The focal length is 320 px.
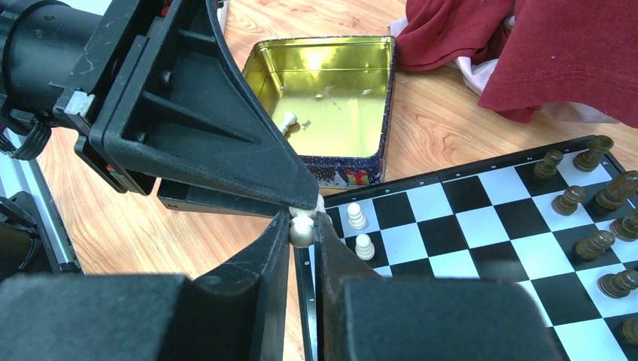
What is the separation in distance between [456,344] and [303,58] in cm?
41.2

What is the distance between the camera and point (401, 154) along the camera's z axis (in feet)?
1.098

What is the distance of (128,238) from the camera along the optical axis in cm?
35.3

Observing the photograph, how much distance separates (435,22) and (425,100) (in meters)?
0.080

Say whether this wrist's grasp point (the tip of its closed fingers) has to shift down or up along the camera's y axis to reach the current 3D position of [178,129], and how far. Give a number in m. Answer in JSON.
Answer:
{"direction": "up", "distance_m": 0.040}

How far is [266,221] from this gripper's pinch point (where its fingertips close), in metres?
0.186

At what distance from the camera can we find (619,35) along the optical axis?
0.525ft

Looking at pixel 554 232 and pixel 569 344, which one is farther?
pixel 554 232

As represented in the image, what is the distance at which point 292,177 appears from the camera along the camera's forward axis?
13.9cm

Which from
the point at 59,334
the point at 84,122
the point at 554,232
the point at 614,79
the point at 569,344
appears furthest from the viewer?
the point at 554,232

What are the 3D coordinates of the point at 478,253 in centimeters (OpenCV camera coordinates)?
(12.8, 5.9, 25.3)

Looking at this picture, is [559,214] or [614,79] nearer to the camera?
[614,79]

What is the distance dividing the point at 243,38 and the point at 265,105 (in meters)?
0.172

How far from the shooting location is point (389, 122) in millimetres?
322

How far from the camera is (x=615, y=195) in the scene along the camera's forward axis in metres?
0.237

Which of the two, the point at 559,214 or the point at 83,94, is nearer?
the point at 83,94

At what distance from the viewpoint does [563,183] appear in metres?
0.267

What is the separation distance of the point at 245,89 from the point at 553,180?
0.267 m

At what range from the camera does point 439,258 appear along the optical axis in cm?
25.7

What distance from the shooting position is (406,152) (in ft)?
1.098

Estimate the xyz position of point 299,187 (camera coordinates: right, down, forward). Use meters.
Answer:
(-0.007, 0.004, 0.138)

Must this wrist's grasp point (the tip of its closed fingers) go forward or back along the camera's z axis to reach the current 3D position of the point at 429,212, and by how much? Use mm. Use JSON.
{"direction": "forward", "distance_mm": 130}

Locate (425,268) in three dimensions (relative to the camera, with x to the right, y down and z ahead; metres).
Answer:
(0.087, 0.071, 0.255)

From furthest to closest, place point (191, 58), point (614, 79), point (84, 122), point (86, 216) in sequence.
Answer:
point (86, 216)
point (614, 79)
point (191, 58)
point (84, 122)

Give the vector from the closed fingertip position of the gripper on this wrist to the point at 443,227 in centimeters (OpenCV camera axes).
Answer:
(11.2, 2.1, 12.0)

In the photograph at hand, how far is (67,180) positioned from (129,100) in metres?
0.404

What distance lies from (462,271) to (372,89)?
0.229 metres
